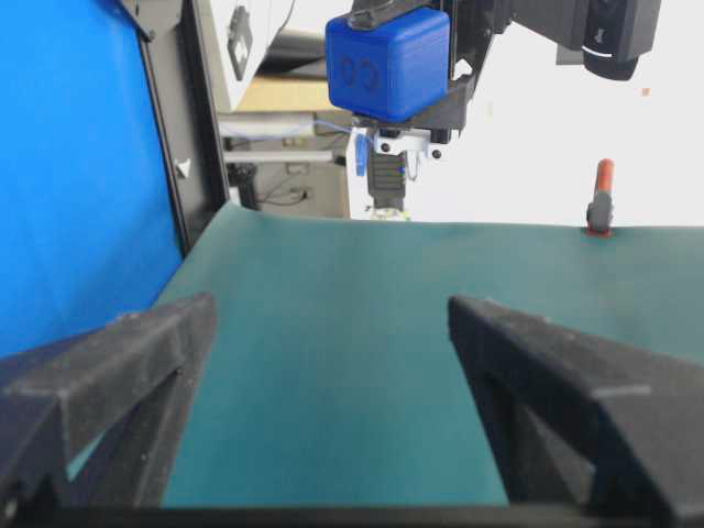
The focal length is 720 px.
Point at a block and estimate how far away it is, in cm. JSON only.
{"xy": [388, 61], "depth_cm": 29.3}
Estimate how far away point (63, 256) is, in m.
0.61
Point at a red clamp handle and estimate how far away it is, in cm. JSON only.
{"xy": [605, 175], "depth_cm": 96.5}
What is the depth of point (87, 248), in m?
0.64
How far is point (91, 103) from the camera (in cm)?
63.4
